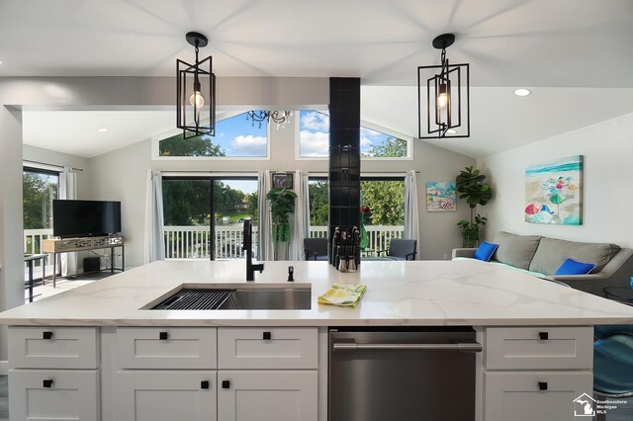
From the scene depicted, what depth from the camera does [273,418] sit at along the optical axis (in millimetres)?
1199

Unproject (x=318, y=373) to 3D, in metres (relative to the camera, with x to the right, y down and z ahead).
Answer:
(0.01, 0.67, 1.21)

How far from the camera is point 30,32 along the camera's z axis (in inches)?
65.6

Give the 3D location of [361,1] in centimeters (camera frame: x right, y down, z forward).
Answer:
(23, -106, 148)

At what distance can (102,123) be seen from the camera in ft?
15.5

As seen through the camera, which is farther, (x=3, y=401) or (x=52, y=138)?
(x=52, y=138)

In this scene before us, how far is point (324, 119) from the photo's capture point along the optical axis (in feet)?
19.5

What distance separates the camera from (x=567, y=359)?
3.92 ft

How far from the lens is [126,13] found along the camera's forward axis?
1544mm

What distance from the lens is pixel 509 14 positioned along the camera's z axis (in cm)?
157

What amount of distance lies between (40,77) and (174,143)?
12.7 feet

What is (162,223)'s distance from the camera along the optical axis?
5.86m

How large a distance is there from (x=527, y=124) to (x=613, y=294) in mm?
2395

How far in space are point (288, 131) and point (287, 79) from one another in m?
3.70

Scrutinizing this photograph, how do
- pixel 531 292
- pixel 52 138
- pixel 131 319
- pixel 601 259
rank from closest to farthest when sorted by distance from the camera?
pixel 131 319
pixel 531 292
pixel 601 259
pixel 52 138

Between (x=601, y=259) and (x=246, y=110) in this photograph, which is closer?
(x=246, y=110)

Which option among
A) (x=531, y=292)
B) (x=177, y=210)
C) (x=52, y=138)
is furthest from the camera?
(x=177, y=210)

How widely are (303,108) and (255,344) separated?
1789 mm

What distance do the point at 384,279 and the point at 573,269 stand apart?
2777mm

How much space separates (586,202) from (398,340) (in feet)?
12.9

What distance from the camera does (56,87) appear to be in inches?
85.9

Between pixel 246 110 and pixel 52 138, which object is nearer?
pixel 246 110

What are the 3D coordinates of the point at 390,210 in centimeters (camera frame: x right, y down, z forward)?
(153, -1, 607)
